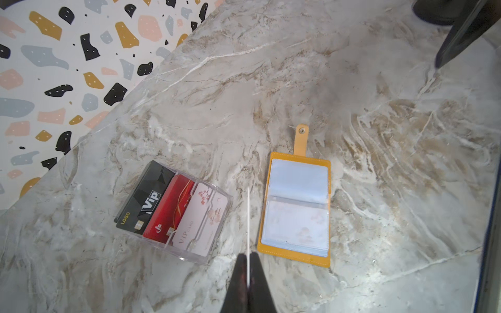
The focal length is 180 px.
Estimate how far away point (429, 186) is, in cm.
27.6
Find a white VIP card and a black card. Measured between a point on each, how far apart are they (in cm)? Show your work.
White VIP card: at (190, 223), depth ≈ 25.4 cm
Black card: at (133, 218), depth ≈ 24.3 cm
Gap across the image ≈ 7.6 cm
Depth gap = 25.4 − 24.3 = 1.1 cm
Distance = √(gap across the image² + depth gap²) = √(7.6² + 1.1²) = 7.7 cm
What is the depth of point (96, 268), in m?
0.284
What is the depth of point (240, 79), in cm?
41.3
